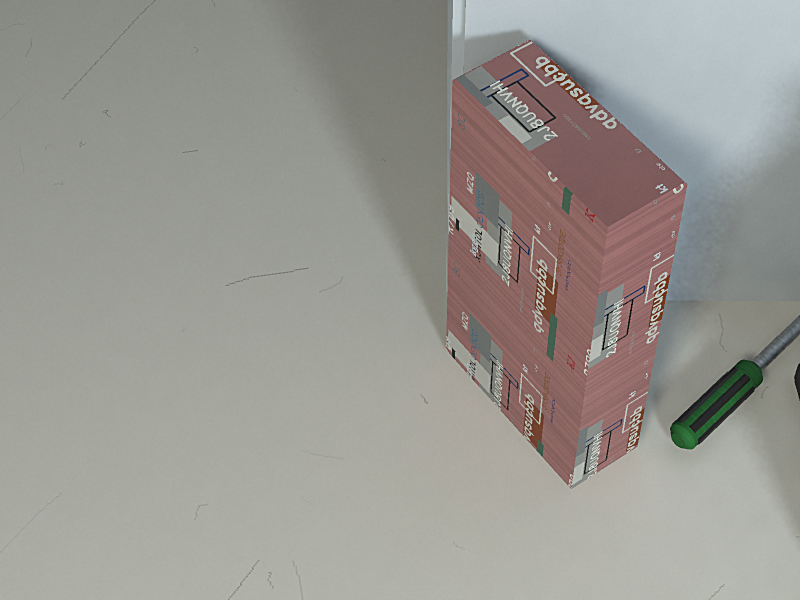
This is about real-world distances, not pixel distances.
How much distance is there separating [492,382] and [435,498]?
0.058m

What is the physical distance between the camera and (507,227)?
2.166 ft

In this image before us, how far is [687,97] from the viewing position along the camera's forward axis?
68.7 centimetres

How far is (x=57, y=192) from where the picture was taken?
0.837m

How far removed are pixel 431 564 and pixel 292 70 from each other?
297mm

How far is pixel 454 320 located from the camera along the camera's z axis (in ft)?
2.464

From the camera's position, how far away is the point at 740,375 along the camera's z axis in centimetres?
75.0

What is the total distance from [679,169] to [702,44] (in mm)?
73

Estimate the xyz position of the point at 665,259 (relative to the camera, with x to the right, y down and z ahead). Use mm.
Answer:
(99, -15, 637)

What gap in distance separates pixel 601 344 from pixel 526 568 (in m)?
0.113

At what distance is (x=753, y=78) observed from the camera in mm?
678

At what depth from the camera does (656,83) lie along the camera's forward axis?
681mm

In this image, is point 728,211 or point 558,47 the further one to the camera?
point 728,211

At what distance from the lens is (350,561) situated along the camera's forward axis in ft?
2.336

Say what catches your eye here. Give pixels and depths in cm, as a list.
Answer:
- box (556, 258): 63.7 cm

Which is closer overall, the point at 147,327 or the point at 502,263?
the point at 502,263

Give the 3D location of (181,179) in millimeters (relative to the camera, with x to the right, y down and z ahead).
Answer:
(-108, -59, 841)

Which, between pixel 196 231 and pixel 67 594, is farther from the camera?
pixel 196 231
